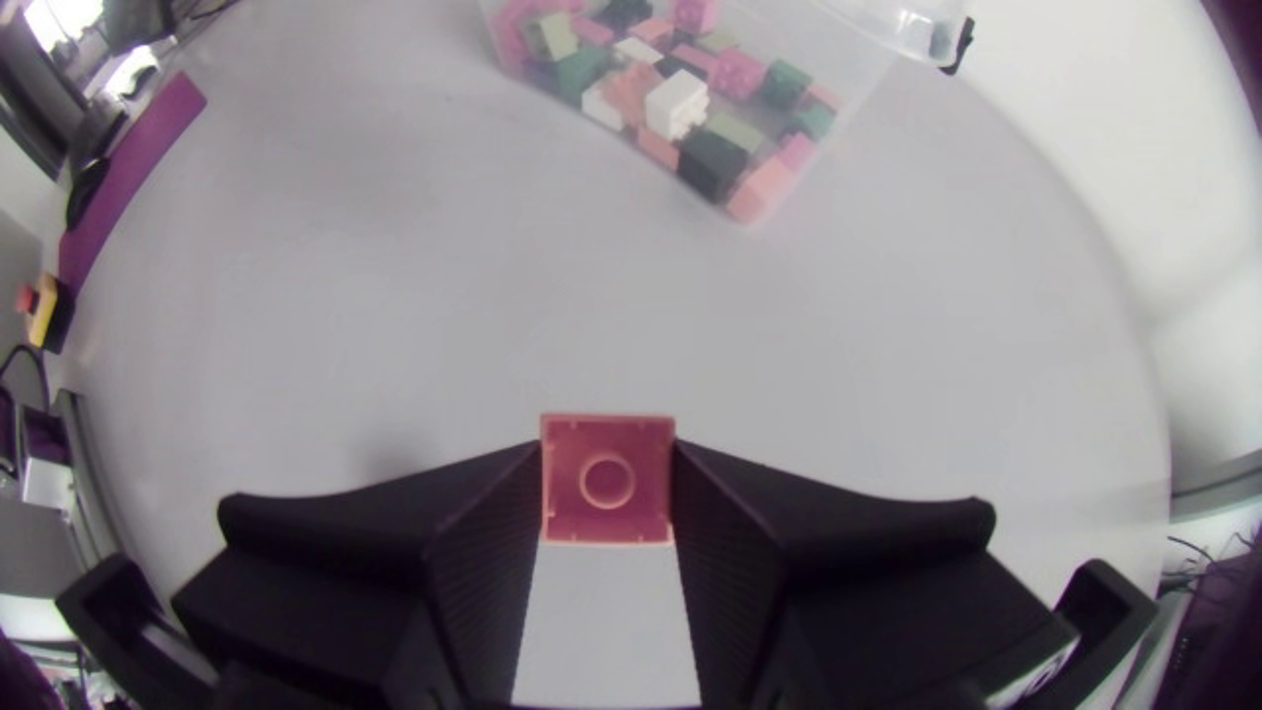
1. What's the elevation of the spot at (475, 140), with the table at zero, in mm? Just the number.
0
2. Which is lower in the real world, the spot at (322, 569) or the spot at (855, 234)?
spot at (855, 234)
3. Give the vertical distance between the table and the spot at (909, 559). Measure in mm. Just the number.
178
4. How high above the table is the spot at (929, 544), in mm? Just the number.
179
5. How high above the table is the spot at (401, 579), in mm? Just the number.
177
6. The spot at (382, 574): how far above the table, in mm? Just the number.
177
